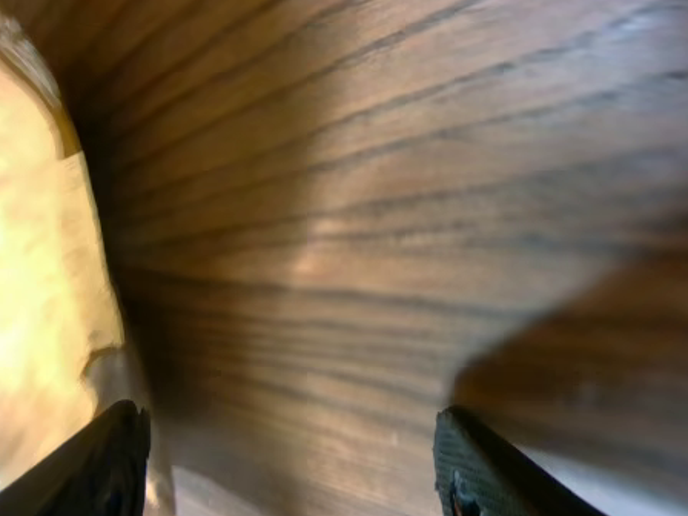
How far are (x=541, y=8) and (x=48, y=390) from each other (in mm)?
135

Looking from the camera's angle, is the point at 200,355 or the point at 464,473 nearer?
the point at 464,473

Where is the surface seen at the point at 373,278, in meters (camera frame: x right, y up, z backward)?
(0.006, -0.004, -0.098)

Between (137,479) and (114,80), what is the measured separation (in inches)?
3.58

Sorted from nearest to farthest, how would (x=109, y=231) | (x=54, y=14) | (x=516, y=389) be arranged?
(x=516, y=389) < (x=54, y=14) < (x=109, y=231)

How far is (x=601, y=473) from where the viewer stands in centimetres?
8.9

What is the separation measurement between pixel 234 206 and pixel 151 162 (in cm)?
2.9

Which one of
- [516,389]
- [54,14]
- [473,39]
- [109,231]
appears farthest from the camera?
[109,231]

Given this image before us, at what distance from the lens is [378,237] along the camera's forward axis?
0.306 feet

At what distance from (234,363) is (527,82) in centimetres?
10.5

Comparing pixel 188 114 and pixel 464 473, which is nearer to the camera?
pixel 464 473

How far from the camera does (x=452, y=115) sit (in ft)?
0.250

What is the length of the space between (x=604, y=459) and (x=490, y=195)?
0.049m

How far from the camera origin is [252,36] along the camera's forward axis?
0.294 ft

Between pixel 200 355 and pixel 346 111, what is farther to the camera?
pixel 200 355

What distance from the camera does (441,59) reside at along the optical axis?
0.241 ft

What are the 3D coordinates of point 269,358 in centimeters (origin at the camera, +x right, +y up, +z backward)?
(-2.0, -2.6, -12.9)

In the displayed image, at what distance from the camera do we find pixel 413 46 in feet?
0.245

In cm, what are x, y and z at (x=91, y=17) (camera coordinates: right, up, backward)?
(-6.0, 5.7, -11.2)

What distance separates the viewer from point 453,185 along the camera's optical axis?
0.265 feet

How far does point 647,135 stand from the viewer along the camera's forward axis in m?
0.064

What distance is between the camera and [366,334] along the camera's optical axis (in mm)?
106

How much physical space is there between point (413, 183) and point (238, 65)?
0.042m
